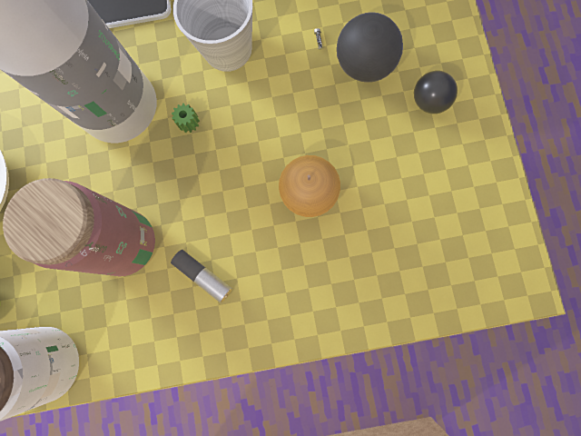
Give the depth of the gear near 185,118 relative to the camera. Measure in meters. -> The gear near 185,118 sits about 0.48 m away.
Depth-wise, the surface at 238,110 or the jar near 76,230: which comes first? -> I'd say the jar near 76,230.
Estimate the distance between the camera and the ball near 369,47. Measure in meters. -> It's about 0.44 m away.
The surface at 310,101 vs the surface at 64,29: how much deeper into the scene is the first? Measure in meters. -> Just about 0.17 m.
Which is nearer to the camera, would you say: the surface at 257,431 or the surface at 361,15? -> That would be the surface at 361,15.
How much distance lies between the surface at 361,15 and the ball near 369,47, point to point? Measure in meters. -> Roughly 0.04 m in a straight line.
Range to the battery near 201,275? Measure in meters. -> Maybe 0.46 m.
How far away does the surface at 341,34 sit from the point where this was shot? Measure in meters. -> Somewhere near 0.46 m.
